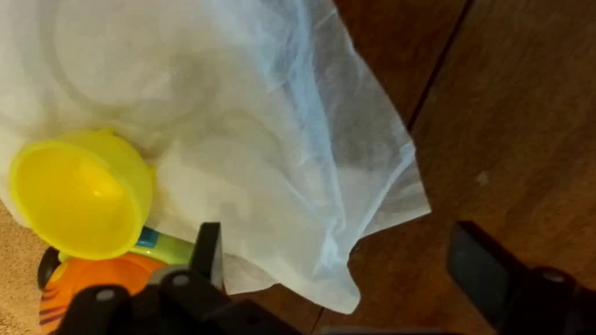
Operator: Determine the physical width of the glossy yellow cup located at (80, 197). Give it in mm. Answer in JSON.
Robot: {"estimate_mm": 62}
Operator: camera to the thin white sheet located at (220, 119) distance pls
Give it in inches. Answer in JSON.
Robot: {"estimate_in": 7.0}
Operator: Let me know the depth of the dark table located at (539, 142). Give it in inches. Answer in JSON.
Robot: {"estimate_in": 7.2}
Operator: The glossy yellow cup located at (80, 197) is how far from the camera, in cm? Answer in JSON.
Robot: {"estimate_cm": 19.6}
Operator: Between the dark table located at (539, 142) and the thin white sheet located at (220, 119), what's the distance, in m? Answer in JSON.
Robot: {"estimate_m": 0.137}
